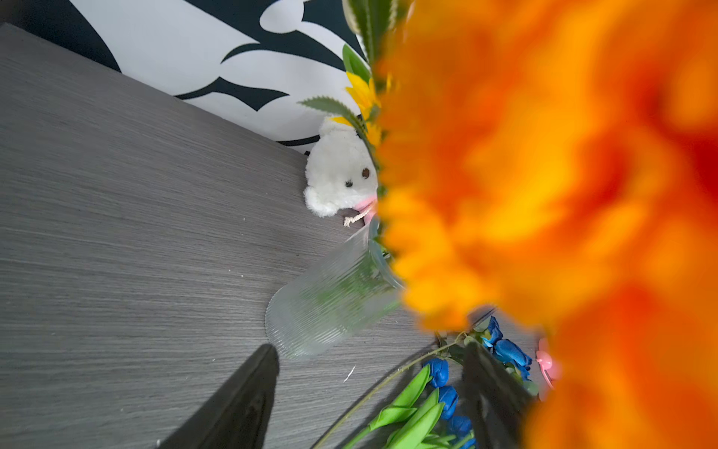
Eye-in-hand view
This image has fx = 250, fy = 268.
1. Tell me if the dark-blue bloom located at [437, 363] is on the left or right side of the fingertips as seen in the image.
Right
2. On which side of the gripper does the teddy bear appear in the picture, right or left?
Left
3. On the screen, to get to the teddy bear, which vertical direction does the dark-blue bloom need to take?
Up
